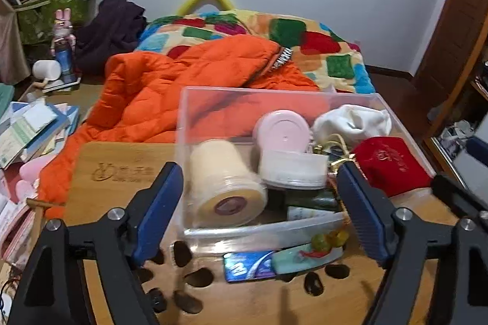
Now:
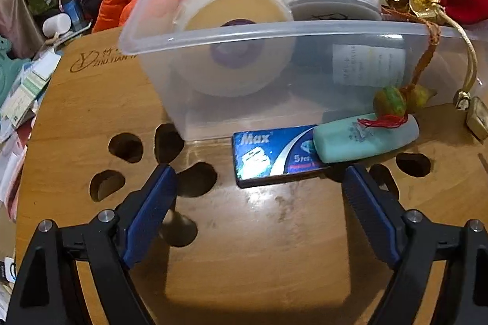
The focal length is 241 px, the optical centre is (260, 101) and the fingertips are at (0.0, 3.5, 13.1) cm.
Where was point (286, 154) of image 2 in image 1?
[256, 266]
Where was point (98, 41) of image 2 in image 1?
[115, 154]
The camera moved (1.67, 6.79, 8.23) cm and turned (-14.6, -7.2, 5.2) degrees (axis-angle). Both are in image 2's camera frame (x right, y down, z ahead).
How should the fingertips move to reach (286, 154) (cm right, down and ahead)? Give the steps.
Same point in image 1: (256, 266)
Lens distortion: too large to triangulate
Depth: about 11.9 cm
Right of the camera = (x - centre x) * depth / focal length = (286 - 260) * 11.9 / 241 = 1.3 cm
Down from the camera = (y - centre y) * depth / focal length = (154 - 101) * 11.9 / 241 = 2.6 cm
Offset = (right, down, depth) - fingertips = (1.3, 2.6, 11.9) - (0.0, 3.5, 13.1) = (1.3, -0.9, -1.2) cm
If I closed now, would that point be between the fingertips? maybe
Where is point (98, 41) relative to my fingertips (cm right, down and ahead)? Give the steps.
Same point in image 1: (115, 154)
Lens distortion: too large to triangulate
Depth: about 18.4 cm
Right of the camera: about -15.2 cm
Down from the camera: about -5.6 cm
Offset = (right, down, depth) - fingertips = (-15.2, -5.6, 18.4) - (0.0, 3.5, 13.1) = (-15.2, -9.1, 5.3) cm
If I closed now, would that point be between the fingertips? no
